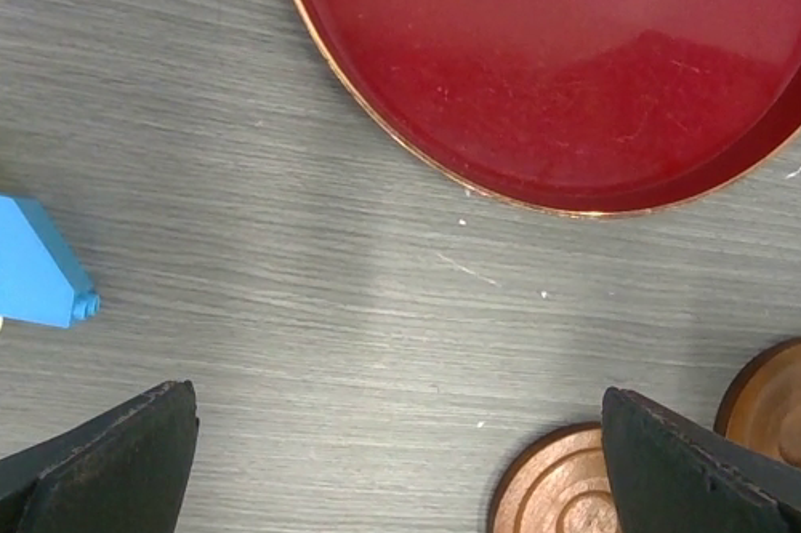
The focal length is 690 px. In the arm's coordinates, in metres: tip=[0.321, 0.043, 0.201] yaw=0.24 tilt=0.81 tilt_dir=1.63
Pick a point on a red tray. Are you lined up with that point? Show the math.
Red tray: at (595, 77)
Where the gripper would land if it went straight down: (331, 321)
Gap right in the image ≈ 0.128 m
Gap up in the image ≈ 0.119 m
Image right, in the arm's axes = (cos(yaw), sin(yaw)) = (cos(0.24), sin(0.24)) = (0.971, 0.238)
Image up, in the arm's axes = (-sin(yaw), cos(yaw)) = (-0.238, 0.971)
Move = gap right * image right + gap up * image up = 0.128 * (0.971, 0.238) + 0.119 * (-0.238, 0.971) = (0.096, 0.146) m
New position = tip + move = (0.321, 0.043) + (0.096, 0.146) = (0.417, 0.189) m
Length of the move = sqrt(0.096^2 + 0.146^2) = 0.175 m
Lined up (within 0.02 m)? 0.175 >= 0.02, so no
